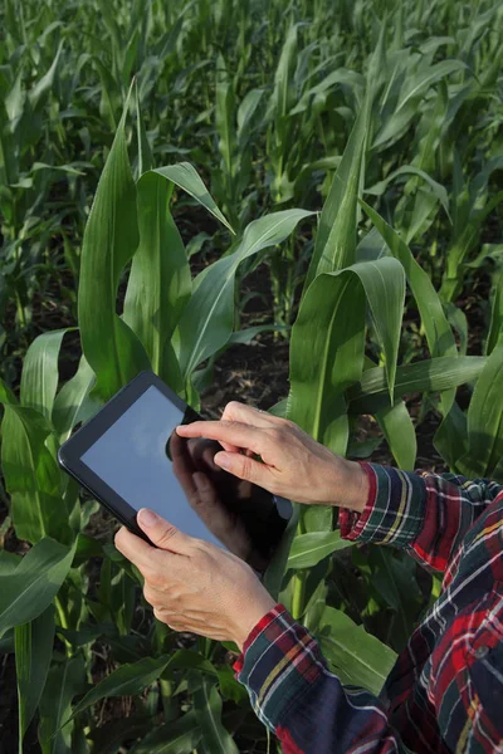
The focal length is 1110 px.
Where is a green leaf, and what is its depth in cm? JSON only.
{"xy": [106, 274], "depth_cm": 102.3}
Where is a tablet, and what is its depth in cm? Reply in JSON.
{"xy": [171, 473], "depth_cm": 97.9}
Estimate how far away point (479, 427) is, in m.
1.170
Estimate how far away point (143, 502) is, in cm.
94.4
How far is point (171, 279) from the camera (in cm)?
110.4
